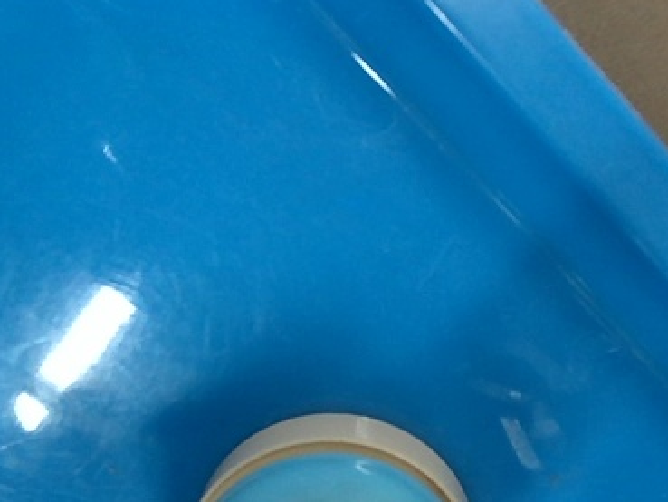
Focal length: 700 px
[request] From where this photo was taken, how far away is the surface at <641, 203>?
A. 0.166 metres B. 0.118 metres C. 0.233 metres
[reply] B.
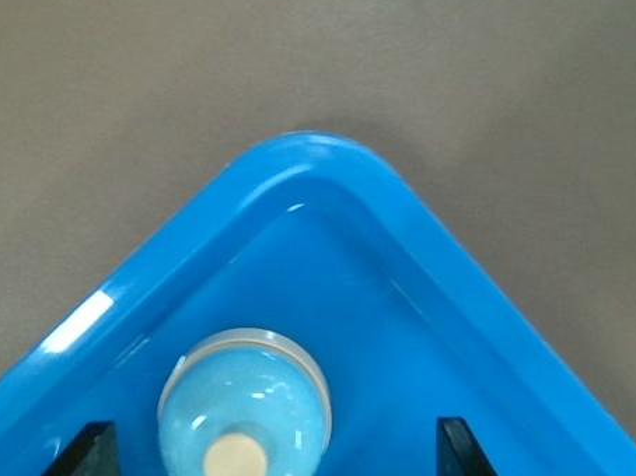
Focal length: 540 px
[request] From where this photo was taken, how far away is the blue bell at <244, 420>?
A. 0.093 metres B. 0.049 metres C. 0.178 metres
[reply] C.
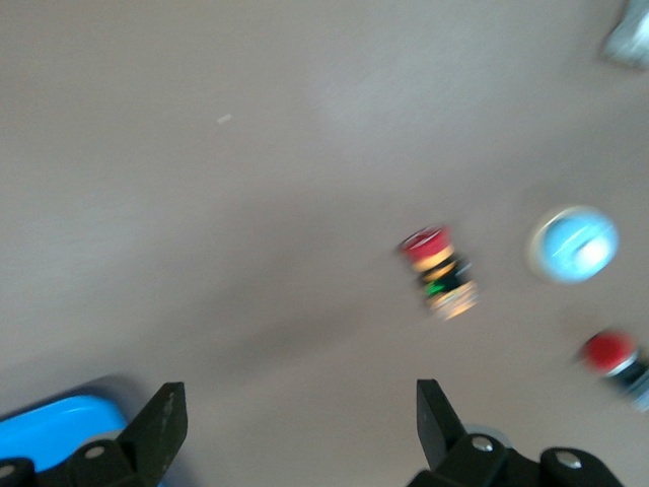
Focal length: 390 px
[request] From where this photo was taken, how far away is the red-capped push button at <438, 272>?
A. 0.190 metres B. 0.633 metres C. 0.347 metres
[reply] C.
